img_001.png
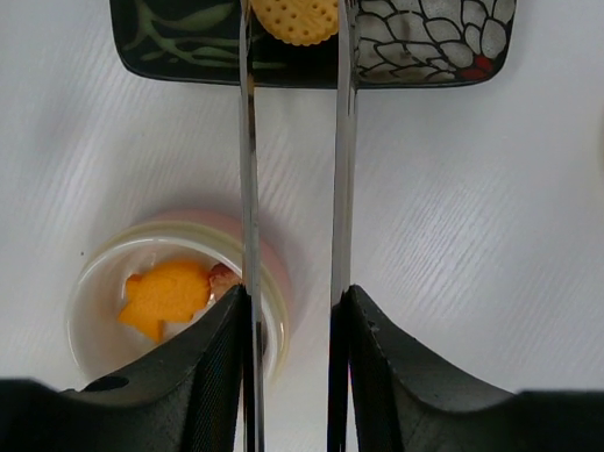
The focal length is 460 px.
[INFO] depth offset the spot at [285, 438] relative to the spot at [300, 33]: 3.1 inches
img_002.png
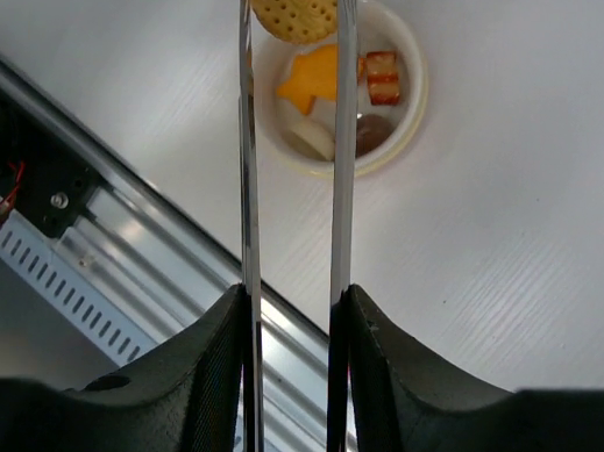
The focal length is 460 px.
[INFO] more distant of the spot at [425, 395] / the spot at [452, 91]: the spot at [452, 91]
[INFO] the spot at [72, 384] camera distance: 15.5 inches
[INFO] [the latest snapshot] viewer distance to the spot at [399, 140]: 10.9 inches
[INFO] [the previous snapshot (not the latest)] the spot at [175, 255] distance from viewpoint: 9.8 inches
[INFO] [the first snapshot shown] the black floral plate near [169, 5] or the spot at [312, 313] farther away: the spot at [312, 313]
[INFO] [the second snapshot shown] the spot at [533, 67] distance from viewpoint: 11.9 inches
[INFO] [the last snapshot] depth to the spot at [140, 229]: 14.6 inches
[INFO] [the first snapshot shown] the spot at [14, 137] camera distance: 10.4 inches
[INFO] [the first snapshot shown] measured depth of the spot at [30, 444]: 1.2 inches
